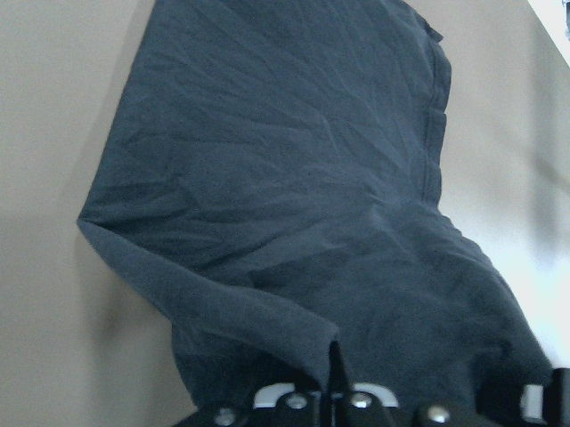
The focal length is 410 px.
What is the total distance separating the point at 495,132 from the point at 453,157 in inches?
5.37

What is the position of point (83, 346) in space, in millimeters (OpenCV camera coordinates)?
(-95, 61, 194)

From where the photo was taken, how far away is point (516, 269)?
0.532 meters

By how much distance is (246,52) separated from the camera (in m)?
0.310

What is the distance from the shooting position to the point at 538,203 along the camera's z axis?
0.620 m

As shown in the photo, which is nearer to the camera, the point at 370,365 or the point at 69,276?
the point at 69,276

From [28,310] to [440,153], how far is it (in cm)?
41.6

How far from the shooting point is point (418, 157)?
1.390ft

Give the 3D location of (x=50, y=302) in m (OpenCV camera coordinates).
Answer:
(-0.108, 0.040, 0.189)

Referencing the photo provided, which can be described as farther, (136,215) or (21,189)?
(136,215)

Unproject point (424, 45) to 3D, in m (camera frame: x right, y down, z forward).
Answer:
(0.154, -0.188, 0.458)

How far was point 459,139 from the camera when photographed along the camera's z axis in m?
0.498

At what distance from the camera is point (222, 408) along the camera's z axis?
108 mm

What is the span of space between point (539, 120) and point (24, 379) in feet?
2.532

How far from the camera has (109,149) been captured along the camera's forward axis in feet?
0.766

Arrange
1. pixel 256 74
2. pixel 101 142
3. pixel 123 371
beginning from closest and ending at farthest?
1. pixel 123 371
2. pixel 101 142
3. pixel 256 74

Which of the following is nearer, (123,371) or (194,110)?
(123,371)

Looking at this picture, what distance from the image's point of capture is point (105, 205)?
22.0 cm

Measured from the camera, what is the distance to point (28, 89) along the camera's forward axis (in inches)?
7.99

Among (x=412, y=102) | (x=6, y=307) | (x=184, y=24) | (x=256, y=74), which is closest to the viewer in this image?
(x=6, y=307)

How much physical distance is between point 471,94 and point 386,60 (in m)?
0.193

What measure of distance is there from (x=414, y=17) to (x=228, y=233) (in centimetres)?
35.4

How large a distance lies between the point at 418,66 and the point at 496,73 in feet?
0.777
